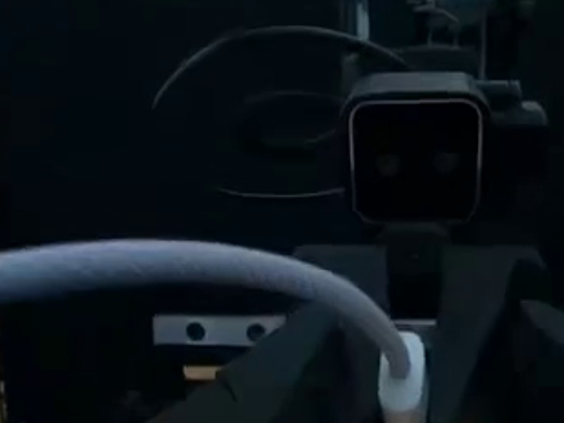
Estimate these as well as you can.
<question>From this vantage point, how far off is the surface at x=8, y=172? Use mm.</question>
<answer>about 1362 mm</answer>
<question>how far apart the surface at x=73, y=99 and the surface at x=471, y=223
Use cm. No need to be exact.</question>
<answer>about 126 cm</answer>
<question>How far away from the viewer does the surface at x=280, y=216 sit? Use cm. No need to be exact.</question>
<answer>about 126 cm</answer>
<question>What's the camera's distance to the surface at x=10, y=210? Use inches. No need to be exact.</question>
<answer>about 54 in</answer>
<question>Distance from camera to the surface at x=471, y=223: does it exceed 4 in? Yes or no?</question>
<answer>yes</answer>
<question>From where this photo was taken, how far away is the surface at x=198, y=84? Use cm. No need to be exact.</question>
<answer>about 130 cm</answer>
